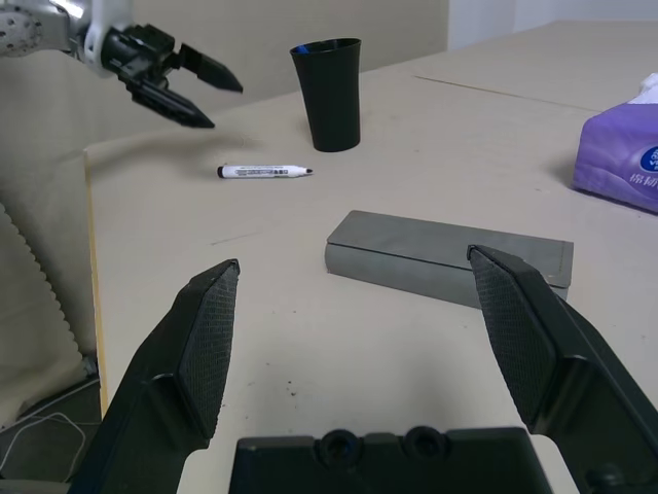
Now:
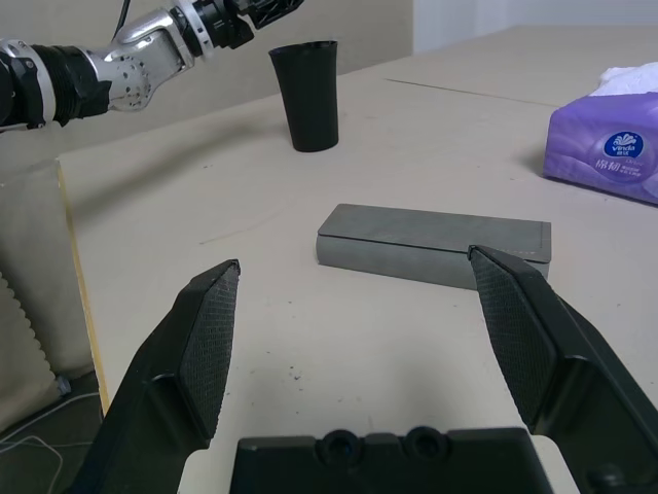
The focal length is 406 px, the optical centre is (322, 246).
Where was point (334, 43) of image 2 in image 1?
[358, 42]
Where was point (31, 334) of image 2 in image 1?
[61, 316]
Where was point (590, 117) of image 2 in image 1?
[627, 128]
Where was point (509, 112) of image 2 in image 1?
[541, 116]
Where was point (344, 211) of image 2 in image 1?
[356, 219]
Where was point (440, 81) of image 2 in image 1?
[471, 80]
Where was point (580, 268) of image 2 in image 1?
[604, 292]
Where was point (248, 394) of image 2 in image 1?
[244, 407]
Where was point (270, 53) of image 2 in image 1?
[292, 51]
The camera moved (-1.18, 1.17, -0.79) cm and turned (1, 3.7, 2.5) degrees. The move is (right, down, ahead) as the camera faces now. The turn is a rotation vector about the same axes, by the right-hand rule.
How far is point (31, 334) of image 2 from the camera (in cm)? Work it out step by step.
In image 1: (61, 316)
Lens distortion: small
With the camera's turn undone = (61, 316) rotated by (-1, -3.7, -2.5) degrees = (25, 339)
Parallax in x = 25 - 31 = -6 px, too small to triangulate
Depth ≈ 109.3 cm
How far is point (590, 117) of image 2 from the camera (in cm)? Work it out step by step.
In image 1: (627, 128)
Lens distortion: small
With the camera's turn undone = (627, 128) rotated by (-1, -3.7, -2.5) degrees = (582, 129)
Parallax in y = 129 - 117 = 12 px
Pixels from centre = 129 - 246 = -117 px
Depth = (focal length · move down - pixels from centre · move ahead) / parallax = (406 · 1.17 - (-117) · (-0.79)) / 12 = (475.02 - 92.43) / 12 = 382.59 / 12 = 31.9 cm
